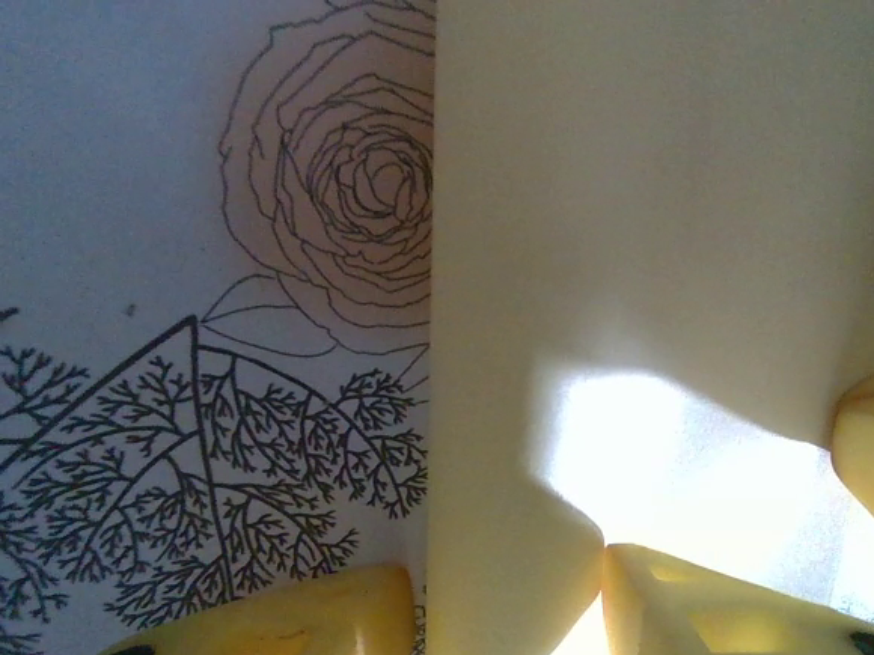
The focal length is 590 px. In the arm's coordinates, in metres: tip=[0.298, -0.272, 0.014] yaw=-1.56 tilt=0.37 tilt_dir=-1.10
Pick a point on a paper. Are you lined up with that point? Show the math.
Paper: at (633, 226)
Where the gripper would land: (498, 576)
Error right in the image: about 0.021 m
Error up in the image: about 0.054 m
Image right, in the arm's axes = (cos(yaw), sin(yaw)) = (cos(-1.56), sin(-1.56)) = (0.011, -1.000)
Image up, in the arm's axes = (-sin(yaw), cos(yaw)) = (1.000, 0.011)
Move = error right * image right + error up * image up = 0.021 * (0.011, -1.000) + 0.054 * (1.000, 0.011) = (0.054, -0.020) m
New position = tip + move = (0.298, -0.272) + (0.054, -0.020) = (0.352, -0.292) m
Length of the move = sqrt(0.054^2 + (-0.020)^2) = 0.058 m
Lined up (within 0.02 m)? 0.058 >= 0.02, so no
